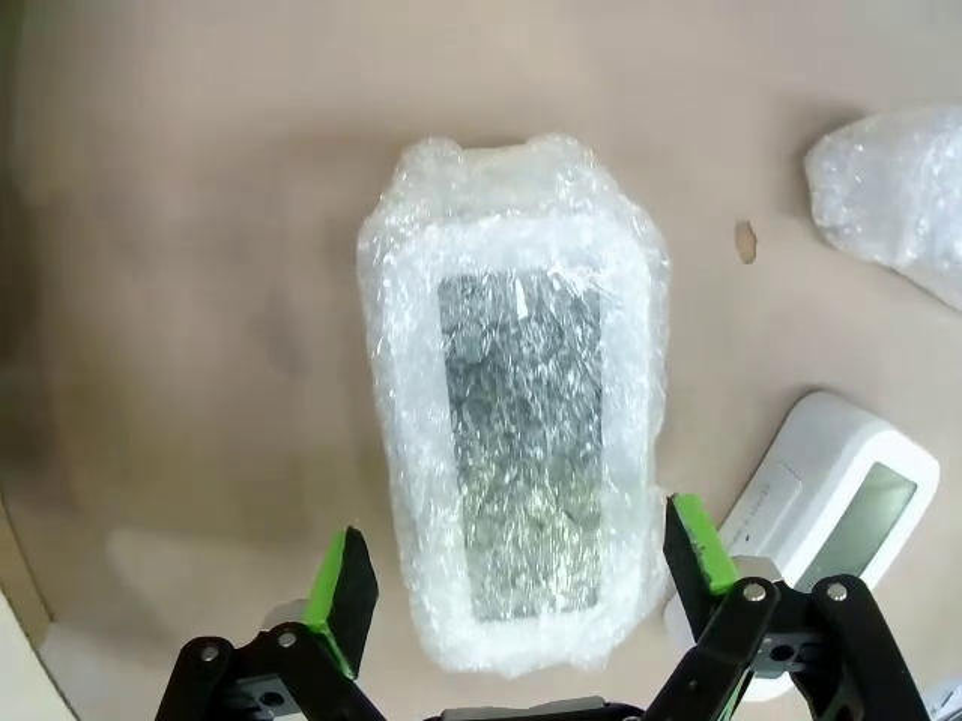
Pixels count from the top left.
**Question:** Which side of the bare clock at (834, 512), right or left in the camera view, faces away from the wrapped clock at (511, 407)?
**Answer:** right

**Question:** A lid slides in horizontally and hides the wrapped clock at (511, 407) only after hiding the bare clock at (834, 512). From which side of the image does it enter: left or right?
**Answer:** right

